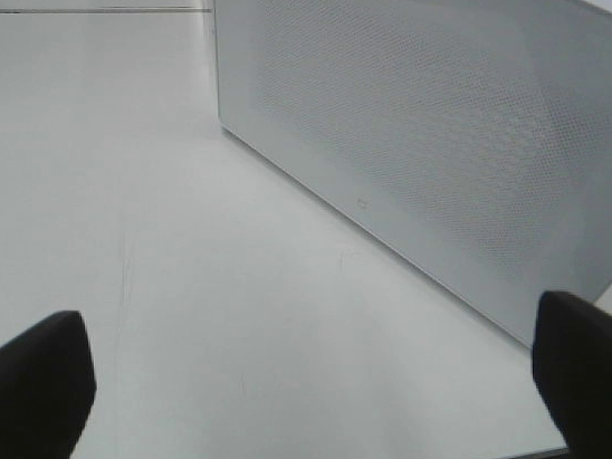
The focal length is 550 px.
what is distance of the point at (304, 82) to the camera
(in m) I'd estimate 0.41 metres.
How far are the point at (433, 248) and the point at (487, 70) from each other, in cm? ~16 centimetres
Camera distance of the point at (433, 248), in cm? Somewhere near 42 centimetres.
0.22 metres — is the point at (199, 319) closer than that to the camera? Nope
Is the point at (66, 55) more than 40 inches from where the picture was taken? Nope
